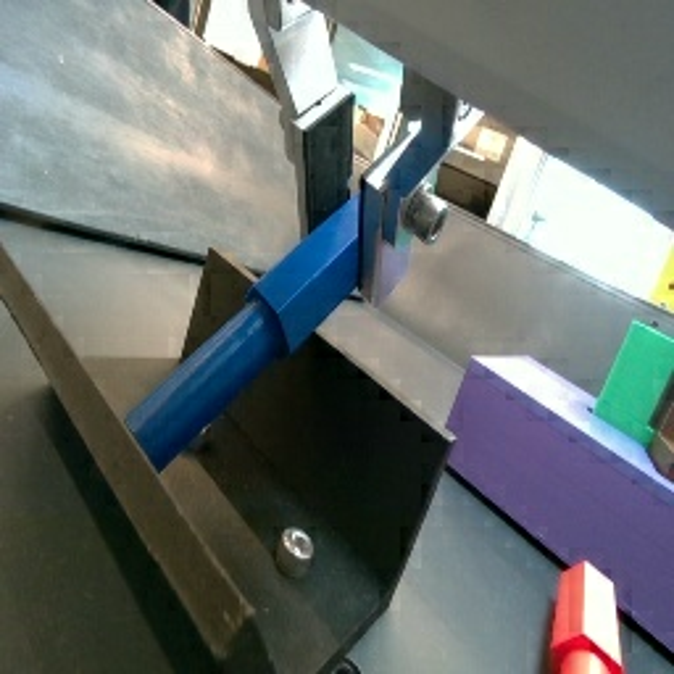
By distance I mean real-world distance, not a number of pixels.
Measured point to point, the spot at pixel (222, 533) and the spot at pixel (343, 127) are 0.104 meters apart.
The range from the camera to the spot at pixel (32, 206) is 0.252 meters.
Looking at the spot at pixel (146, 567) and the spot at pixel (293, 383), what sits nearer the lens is the spot at pixel (146, 567).
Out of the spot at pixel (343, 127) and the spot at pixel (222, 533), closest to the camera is the spot at pixel (222, 533).
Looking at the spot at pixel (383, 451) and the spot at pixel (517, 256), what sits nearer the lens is the spot at pixel (383, 451).
